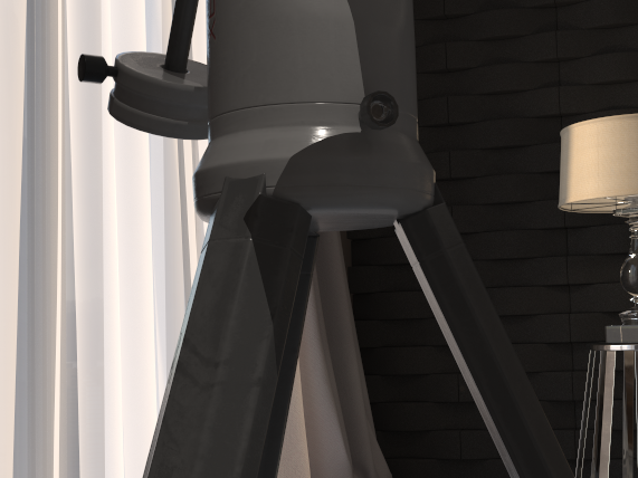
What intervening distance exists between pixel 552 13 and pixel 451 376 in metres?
1.34

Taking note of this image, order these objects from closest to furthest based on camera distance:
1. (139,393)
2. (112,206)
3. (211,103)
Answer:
(211,103), (112,206), (139,393)

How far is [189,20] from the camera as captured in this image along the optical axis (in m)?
0.56

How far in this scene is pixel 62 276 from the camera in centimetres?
170

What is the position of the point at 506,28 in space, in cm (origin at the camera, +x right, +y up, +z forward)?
(67, 75, 346)

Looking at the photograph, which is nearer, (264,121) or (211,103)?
(264,121)

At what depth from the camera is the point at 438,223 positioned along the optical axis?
40 cm

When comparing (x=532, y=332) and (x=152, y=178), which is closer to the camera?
(x=152, y=178)

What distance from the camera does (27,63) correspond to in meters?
1.61

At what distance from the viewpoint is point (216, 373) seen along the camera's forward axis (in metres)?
0.34

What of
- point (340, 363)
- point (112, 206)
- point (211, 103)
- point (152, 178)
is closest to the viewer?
point (211, 103)

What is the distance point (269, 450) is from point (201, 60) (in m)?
2.04

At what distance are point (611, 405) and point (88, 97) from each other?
165 cm

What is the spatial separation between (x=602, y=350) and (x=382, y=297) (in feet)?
3.41

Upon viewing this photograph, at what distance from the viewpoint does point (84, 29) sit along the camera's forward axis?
175 centimetres

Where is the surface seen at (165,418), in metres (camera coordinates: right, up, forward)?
(-0.05, -0.06, 0.34)

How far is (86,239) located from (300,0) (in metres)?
1.40

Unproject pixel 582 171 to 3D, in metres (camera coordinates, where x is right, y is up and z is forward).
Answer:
(0.74, 0.19, 2.71)

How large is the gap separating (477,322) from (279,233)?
9 centimetres

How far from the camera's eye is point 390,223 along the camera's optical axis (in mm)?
431

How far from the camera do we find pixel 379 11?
0.40m

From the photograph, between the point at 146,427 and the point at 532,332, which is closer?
the point at 146,427

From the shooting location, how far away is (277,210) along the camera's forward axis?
37cm
